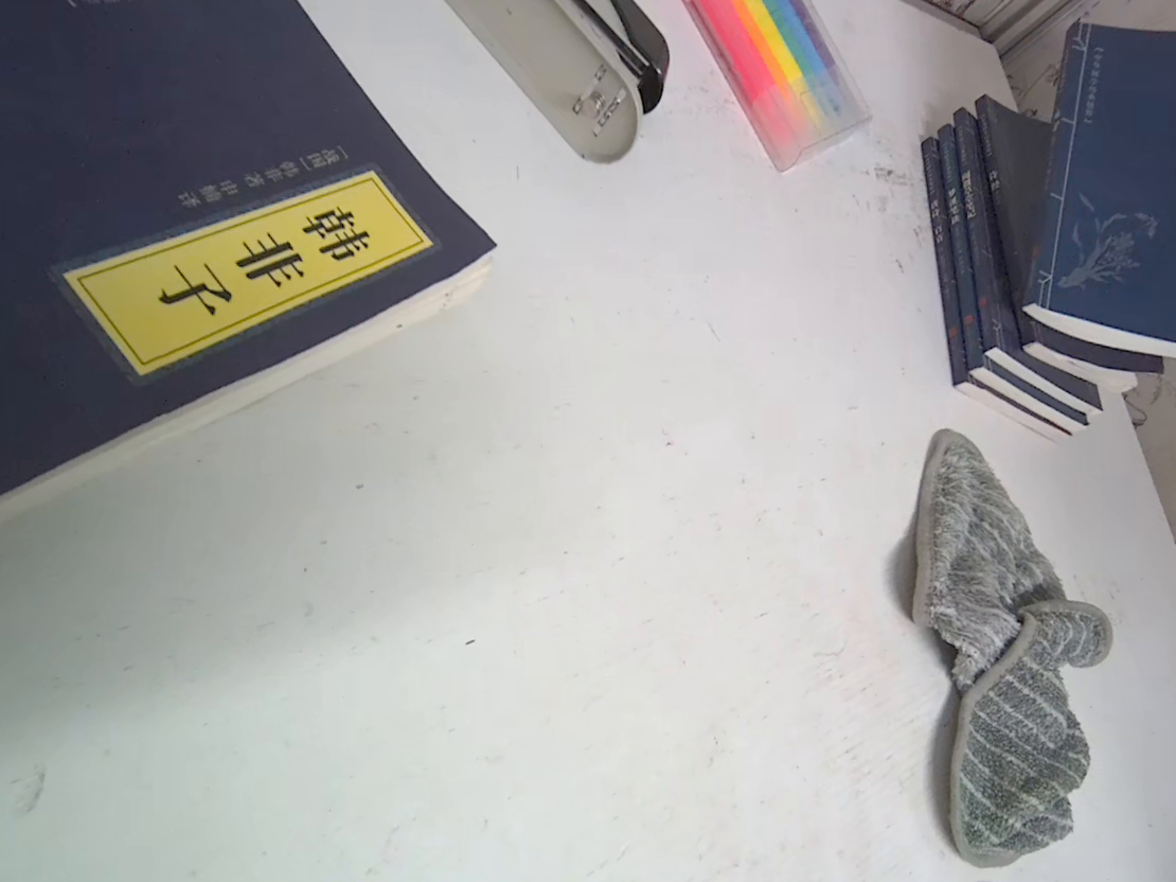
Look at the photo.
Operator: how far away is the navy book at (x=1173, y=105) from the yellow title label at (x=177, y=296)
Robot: 534 mm
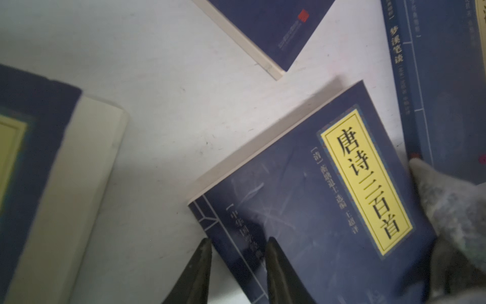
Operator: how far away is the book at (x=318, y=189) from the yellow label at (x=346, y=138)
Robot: 37 mm
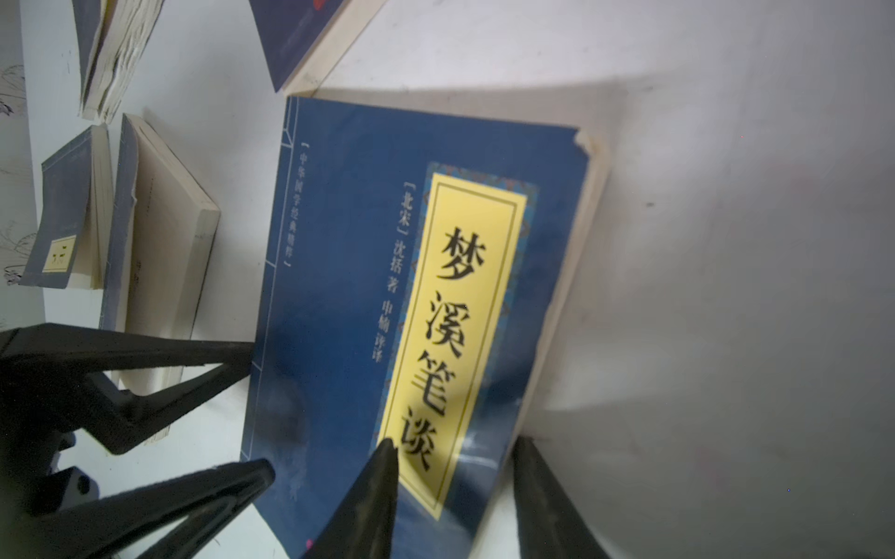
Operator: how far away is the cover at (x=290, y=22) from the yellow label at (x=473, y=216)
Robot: 113 mm
